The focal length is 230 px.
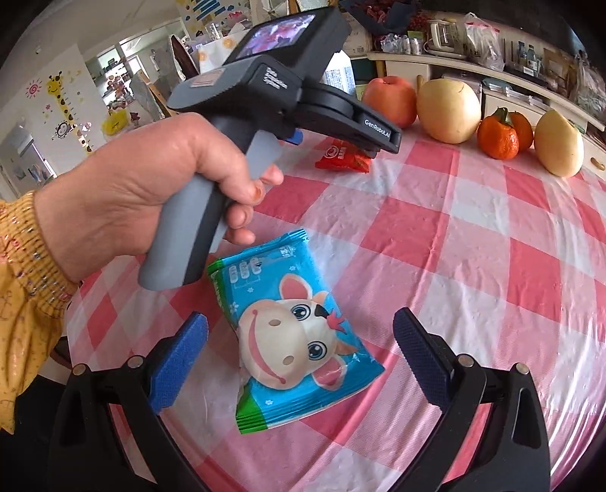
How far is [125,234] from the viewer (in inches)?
3.35

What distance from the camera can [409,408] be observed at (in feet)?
0.279

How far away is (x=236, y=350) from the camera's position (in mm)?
131

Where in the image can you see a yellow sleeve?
(27,280)

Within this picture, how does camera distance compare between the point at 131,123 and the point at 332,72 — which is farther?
the point at 131,123

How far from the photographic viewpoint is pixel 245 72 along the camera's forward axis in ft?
0.237

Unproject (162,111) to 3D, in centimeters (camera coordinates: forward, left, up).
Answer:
(123.1, 98.1, 97.2)

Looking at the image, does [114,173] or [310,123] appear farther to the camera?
[310,123]

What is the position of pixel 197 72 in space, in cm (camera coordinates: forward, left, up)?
(94.5, 58.3, 99.4)

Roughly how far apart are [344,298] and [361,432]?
0.260 ft

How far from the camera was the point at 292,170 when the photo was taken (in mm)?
240

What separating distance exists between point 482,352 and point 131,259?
335 millimetres

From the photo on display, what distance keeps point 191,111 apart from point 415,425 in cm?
19.9

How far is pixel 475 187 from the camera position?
0.524 feet

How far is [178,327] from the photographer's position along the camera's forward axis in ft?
0.496

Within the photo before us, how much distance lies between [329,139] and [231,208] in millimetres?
198

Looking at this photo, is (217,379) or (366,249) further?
(366,249)

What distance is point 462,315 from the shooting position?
0.347 ft
